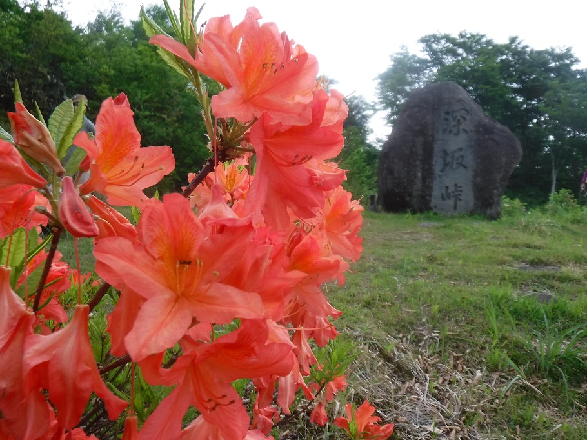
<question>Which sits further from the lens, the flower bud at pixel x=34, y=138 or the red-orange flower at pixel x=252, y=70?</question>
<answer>The red-orange flower</answer>
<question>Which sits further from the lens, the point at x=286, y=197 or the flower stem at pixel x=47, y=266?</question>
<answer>The point at x=286, y=197</answer>
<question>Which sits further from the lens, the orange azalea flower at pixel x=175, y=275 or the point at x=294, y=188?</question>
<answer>The point at x=294, y=188</answer>
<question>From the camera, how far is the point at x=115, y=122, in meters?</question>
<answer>0.204 m</answer>
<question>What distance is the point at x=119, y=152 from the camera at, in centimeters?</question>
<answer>21.1 cm</answer>
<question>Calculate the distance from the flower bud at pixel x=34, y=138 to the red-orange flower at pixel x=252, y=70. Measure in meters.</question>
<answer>0.084 m</answer>
